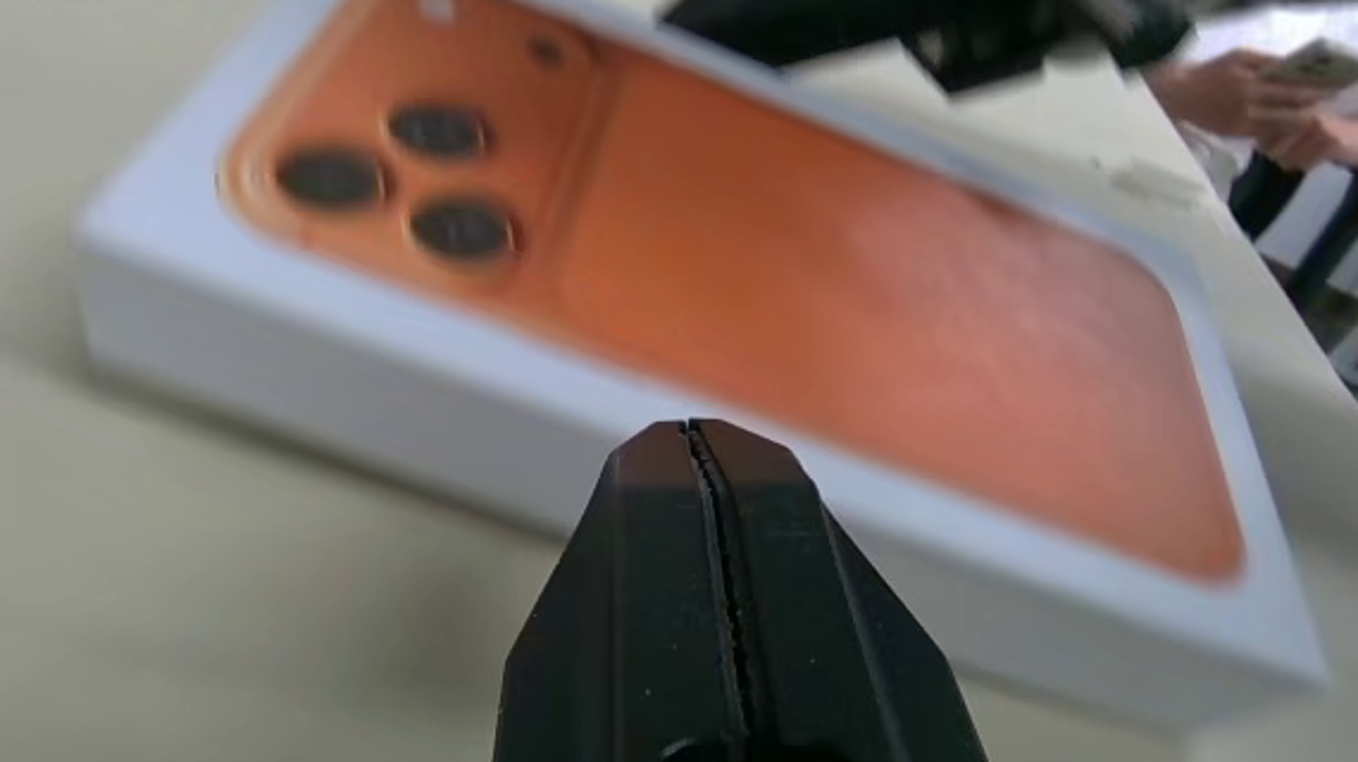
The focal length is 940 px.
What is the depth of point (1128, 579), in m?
0.129
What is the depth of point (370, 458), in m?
0.136
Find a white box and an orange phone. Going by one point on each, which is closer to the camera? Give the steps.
White box: pixel (401, 382), depth ~ 12.1 cm
Orange phone: pixel (465, 148), depth ~ 14.1 cm
Comparison: 12.1 < 14.1
Answer: white box
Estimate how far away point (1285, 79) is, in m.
0.926
